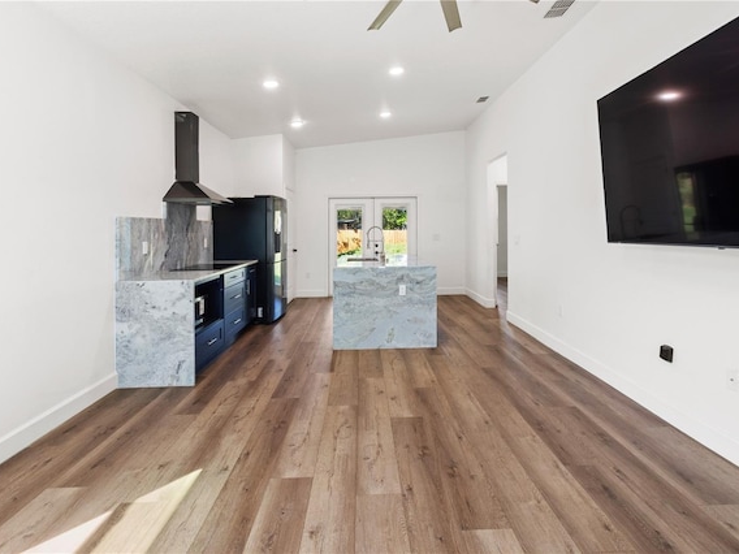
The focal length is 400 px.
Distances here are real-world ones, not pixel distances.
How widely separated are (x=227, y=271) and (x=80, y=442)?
208 cm

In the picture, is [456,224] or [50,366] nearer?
[50,366]

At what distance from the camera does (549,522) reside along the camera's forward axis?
1658 millimetres

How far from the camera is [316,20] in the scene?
9.66 ft

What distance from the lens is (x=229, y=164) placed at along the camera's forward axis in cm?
616

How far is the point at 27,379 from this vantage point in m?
2.44

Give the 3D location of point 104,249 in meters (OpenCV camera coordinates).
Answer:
(-2.09, -0.22, 3.17)

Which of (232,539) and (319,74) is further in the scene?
(319,74)

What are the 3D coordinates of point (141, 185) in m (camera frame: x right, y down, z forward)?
(-2.09, -0.84, 3.66)

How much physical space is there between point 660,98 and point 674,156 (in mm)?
372

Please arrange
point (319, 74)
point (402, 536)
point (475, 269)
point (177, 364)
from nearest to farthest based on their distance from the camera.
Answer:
point (402, 536) → point (177, 364) → point (319, 74) → point (475, 269)

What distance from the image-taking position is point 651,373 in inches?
107

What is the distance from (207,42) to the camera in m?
3.12

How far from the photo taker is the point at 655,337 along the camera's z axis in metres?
2.68

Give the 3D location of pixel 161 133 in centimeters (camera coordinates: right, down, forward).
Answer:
(-209, -145, 402)

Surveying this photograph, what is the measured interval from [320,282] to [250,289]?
2639mm

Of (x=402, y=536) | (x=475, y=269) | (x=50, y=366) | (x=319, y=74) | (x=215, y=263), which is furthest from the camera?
(x=475, y=269)

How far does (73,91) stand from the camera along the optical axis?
2814mm

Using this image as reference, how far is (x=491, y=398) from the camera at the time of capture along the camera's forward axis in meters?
2.95

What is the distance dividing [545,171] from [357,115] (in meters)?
2.79

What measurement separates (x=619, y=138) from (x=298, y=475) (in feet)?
9.64

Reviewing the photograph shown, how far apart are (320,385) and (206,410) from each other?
2.90 feet

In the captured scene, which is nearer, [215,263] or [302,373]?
[302,373]
